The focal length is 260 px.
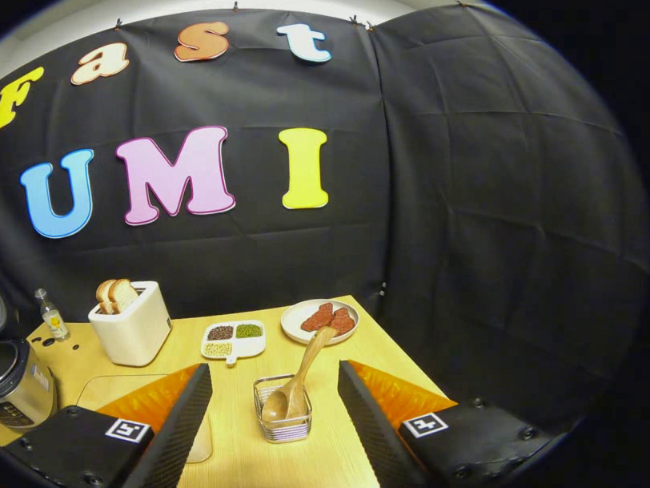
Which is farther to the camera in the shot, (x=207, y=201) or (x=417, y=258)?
(x=417, y=258)

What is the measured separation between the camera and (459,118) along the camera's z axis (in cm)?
69.8

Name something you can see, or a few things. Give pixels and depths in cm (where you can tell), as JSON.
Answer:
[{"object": "small bottle", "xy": [51, 315]}, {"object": "pale mat", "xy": [110, 391], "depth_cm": 30.0}, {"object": "white toaster", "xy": [130, 328], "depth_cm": 38.8}, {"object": "wooden table", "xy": [254, 480]}, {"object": "wooden spoon", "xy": [303, 371], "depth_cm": 30.3}, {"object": "clear chopstick holder", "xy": [282, 428]}]

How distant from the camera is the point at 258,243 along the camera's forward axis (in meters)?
0.80

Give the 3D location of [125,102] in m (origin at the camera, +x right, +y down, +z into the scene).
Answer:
(-0.592, -0.532, 0.509)

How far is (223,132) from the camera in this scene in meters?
0.69

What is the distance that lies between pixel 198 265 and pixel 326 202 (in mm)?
489

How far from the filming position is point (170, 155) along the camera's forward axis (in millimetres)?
627

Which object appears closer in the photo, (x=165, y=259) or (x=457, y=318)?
(x=165, y=259)

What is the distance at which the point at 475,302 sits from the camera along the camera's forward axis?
2.431 feet

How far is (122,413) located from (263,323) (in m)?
0.61

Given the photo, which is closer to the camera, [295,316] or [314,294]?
[295,316]

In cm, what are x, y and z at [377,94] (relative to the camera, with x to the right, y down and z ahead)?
(25.9, -70.7, 90.8)

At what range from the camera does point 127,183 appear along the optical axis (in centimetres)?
58.1

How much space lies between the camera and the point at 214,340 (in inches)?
21.14

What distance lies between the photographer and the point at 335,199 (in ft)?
2.94

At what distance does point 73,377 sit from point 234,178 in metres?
0.80

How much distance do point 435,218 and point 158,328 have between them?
0.94 metres
